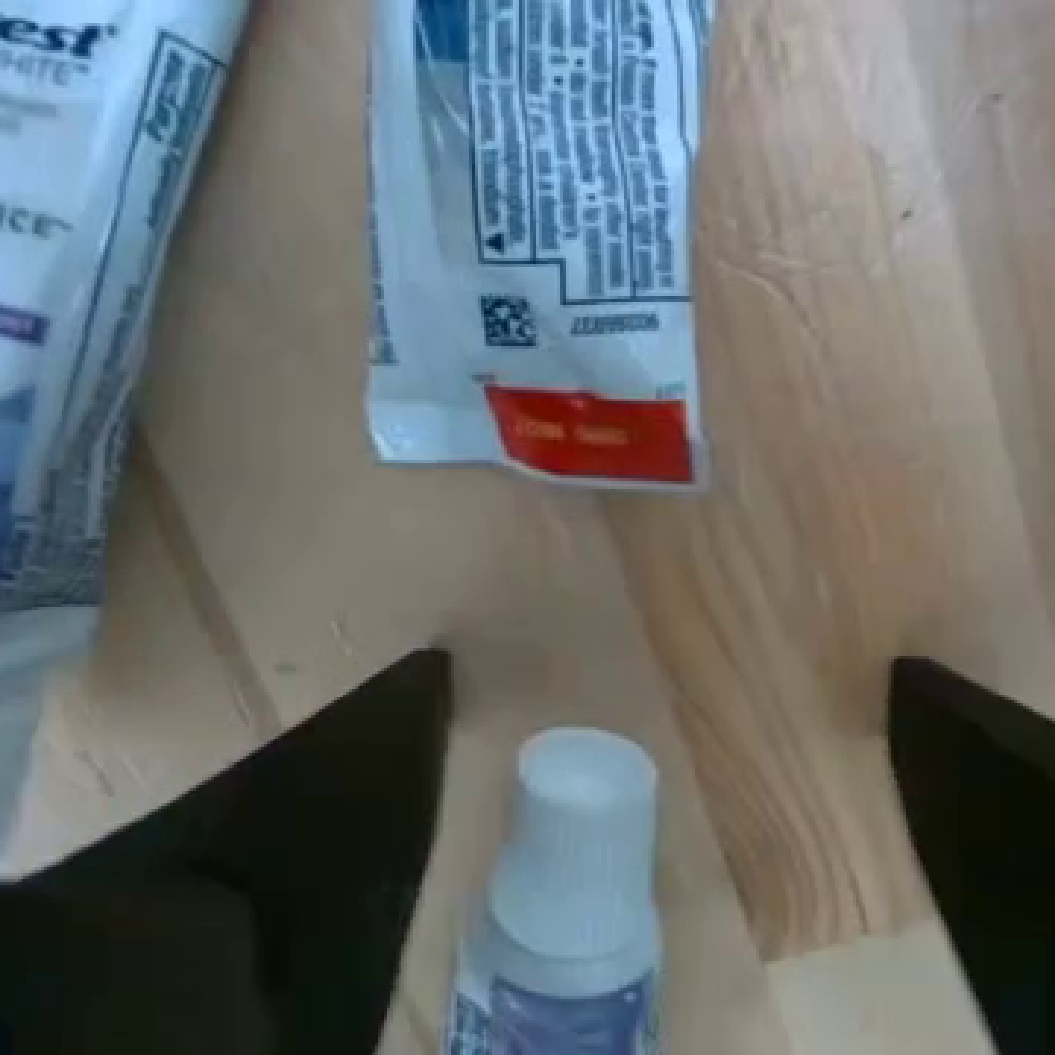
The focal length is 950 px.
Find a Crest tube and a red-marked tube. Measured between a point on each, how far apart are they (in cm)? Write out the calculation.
Crest tube: at (10, 350), depth ≈ 8.1 cm
Red-marked tube: at (531, 238), depth ≈ 8.1 cm
Offset in the image plane ≈ 4.6 cm
Depth offset = 8.1 - 8.1 = 0.0 cm
Straight-line distance = √(offset in the image plane² + depth offset²) = √(4.6² + 0.0²) = 4.6 cm
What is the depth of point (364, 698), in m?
0.090
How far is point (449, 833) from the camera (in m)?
0.115
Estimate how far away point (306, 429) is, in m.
0.103
